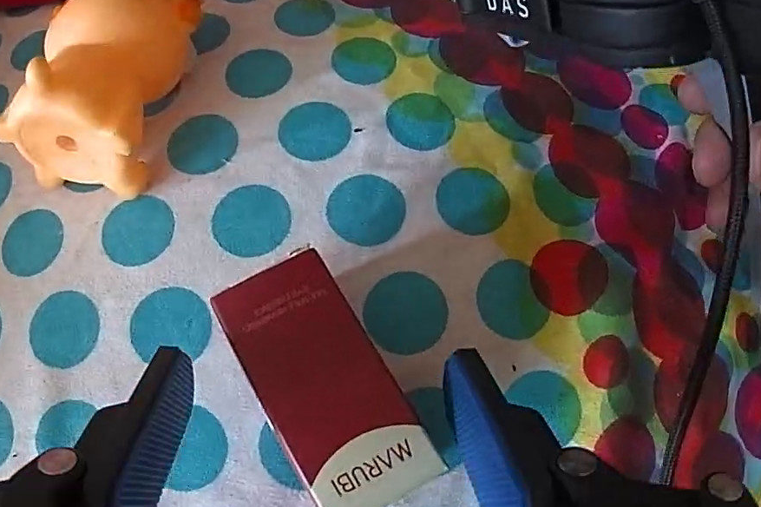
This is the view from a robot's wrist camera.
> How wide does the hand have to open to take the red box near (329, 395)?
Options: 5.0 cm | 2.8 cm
2.8 cm
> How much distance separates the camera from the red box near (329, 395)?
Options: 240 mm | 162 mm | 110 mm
110 mm
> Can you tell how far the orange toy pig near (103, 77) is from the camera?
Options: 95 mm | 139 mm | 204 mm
139 mm
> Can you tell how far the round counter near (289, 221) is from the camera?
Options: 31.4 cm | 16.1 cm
16.1 cm
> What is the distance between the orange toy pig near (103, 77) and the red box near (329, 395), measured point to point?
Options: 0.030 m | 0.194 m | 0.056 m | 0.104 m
0.104 m
